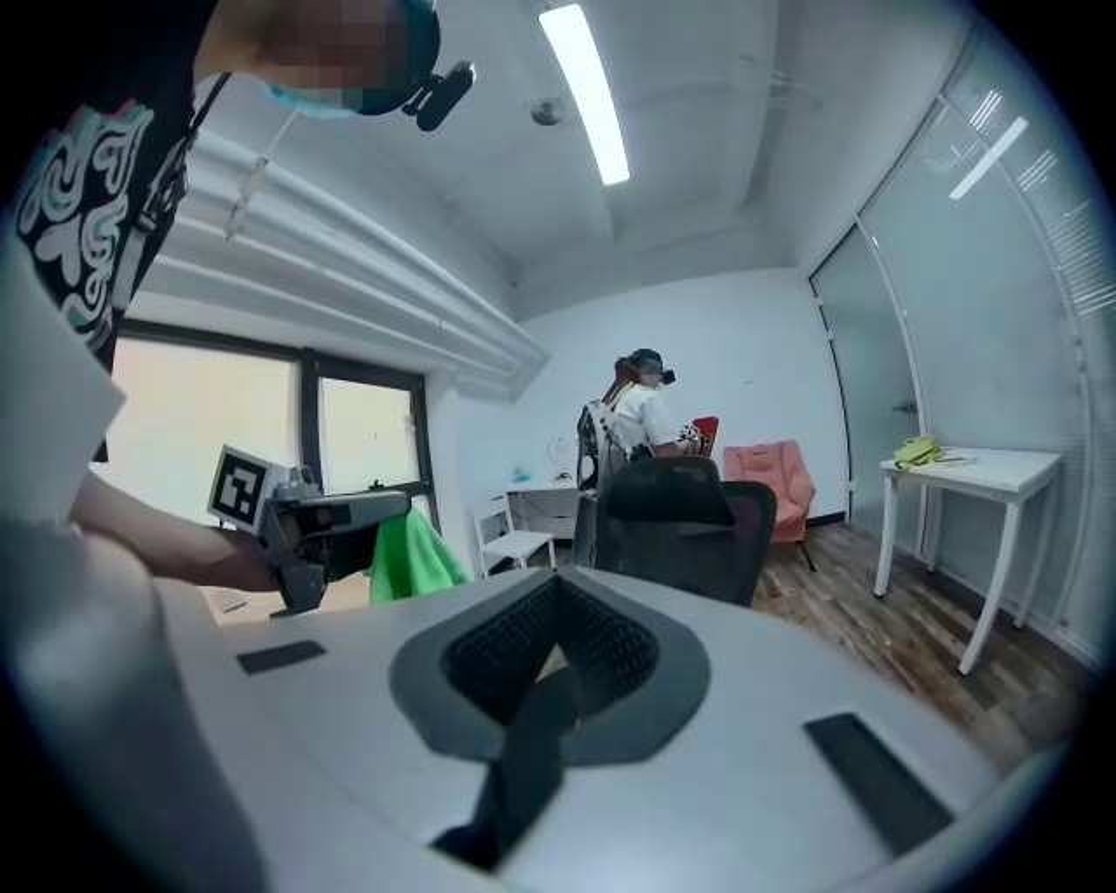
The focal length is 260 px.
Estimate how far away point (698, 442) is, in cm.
131.0
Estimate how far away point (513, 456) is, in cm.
277.8
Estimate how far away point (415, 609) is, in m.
0.065
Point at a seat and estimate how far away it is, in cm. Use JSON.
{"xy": [776, 466], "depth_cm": 186.4}
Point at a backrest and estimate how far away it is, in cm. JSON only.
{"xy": [668, 529], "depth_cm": 67.2}
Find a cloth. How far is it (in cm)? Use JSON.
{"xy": [640, 410], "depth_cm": 117.2}
